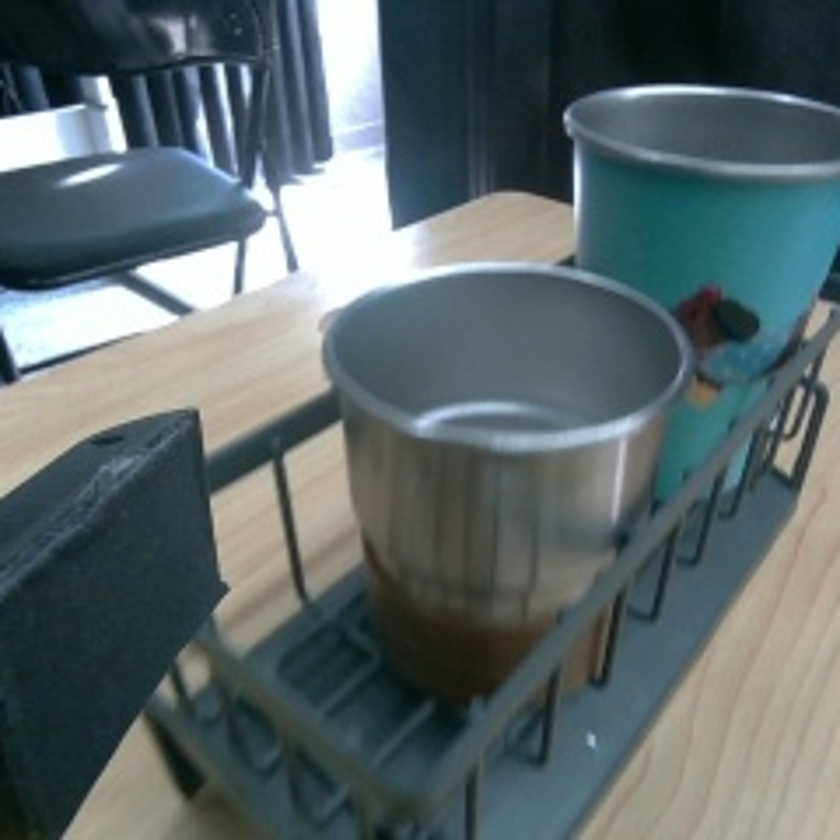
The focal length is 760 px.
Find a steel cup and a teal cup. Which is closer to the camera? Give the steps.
Steel cup: at (502, 474), depth: about 13.5 cm
Teal cup: at (712, 246), depth: about 18.6 cm
Compare the depths: 13.5 < 18.6
Closer: steel cup
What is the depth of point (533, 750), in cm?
20.3
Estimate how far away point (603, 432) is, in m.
0.14
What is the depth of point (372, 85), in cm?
249.8
